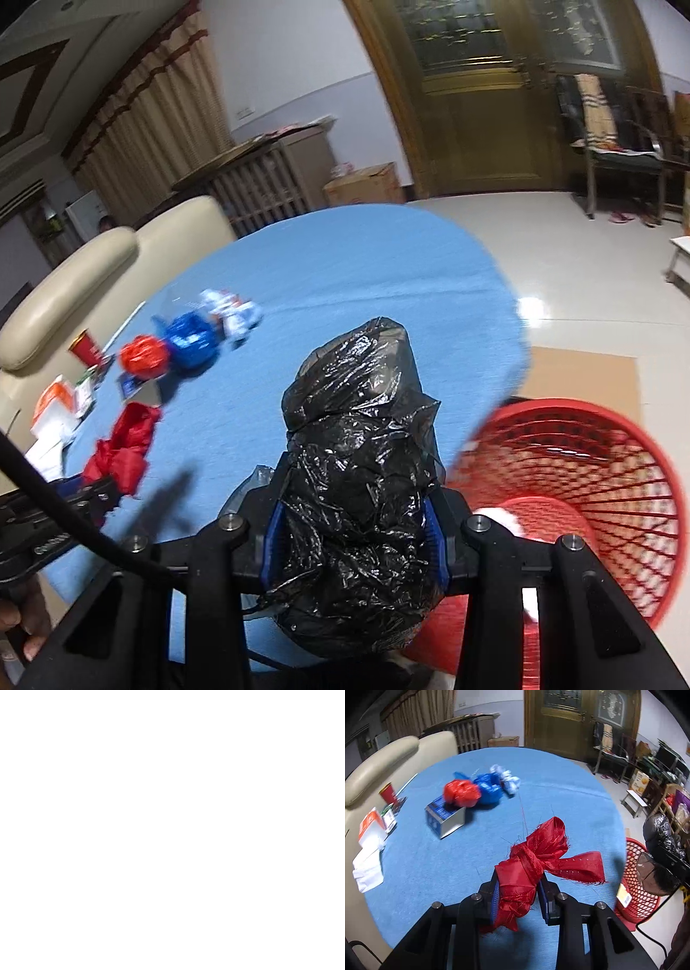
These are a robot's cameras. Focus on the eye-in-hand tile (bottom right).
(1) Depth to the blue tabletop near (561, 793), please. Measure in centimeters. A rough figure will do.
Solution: 31
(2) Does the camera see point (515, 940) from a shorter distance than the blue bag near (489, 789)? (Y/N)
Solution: Y
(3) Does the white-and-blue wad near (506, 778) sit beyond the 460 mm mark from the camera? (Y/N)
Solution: N
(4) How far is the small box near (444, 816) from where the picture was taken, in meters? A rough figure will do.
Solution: 0.22
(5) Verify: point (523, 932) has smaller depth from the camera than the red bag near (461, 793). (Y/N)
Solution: Y
